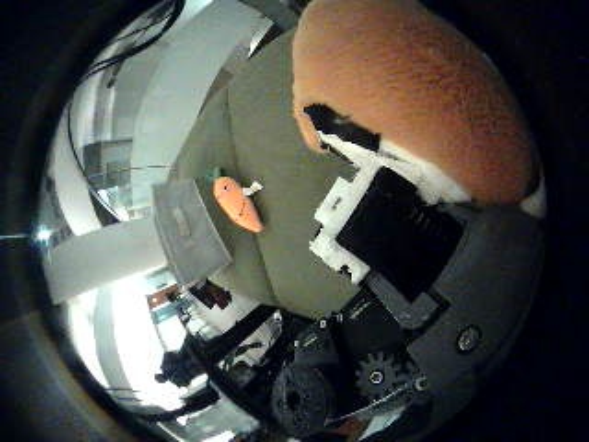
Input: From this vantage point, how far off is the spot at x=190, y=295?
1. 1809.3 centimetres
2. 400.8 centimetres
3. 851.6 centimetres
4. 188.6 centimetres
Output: 2. 400.8 centimetres
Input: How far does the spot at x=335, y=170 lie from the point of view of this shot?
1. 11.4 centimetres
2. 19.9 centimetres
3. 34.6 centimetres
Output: 2. 19.9 centimetres
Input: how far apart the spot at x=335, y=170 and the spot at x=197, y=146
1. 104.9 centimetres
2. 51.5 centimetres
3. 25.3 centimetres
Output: 2. 51.5 centimetres
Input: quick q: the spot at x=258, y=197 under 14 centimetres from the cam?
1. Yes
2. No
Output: 2. No
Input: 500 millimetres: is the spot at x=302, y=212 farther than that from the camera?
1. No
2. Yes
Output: 1. No
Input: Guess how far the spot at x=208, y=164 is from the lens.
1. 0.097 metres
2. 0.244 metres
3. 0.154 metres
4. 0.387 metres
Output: 4. 0.387 metres
